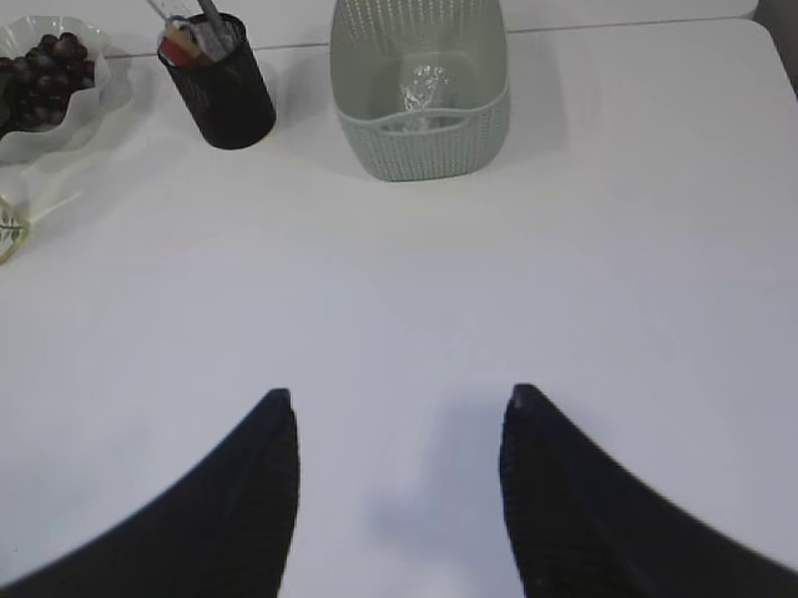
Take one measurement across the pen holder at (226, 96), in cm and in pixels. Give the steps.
Actual span ≈ 7.8 cm
Edges: (187, 107), (259, 67)
Apparent span = sqrt((259 - 187)^2 + (107 - 67)^2) = 82 px
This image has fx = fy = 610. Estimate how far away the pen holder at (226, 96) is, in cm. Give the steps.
Depth = focal length * actual span / apparent span = 610 * 7.8 / 82 = 58.0 cm
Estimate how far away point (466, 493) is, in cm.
41.8
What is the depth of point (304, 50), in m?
0.694
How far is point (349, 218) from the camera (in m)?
0.558
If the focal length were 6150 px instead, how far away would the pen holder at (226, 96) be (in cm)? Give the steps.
Depth = focal length * actual span / apparent span = 6150 * 7.8 / 82 = 585.0 cm
